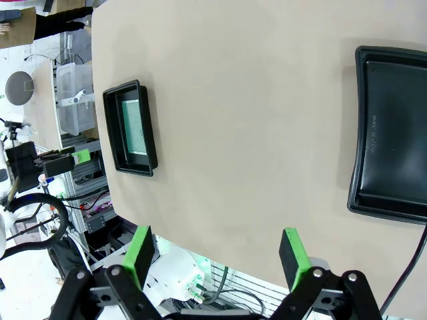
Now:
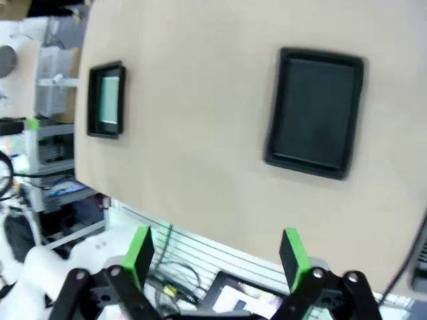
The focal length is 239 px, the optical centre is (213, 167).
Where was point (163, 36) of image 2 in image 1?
[186, 40]
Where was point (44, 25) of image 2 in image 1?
[57, 41]
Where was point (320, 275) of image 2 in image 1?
on the gripper
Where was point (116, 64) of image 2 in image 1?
[132, 84]
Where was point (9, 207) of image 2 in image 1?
[51, 229]
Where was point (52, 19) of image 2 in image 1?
[64, 34]
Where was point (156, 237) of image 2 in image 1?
[210, 264]
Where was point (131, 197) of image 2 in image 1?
[179, 237]
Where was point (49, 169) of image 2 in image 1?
[87, 188]
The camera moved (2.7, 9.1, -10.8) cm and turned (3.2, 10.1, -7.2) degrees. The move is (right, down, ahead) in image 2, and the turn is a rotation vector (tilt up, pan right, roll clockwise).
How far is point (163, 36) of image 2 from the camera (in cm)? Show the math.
In image 1: (186, 40)
Lens distortion: too large to triangulate
Estimated depth: about 45.9 cm
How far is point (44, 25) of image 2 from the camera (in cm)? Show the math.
In image 1: (57, 41)
Lens distortion: too large to triangulate
Estimated depth: about 212.9 cm
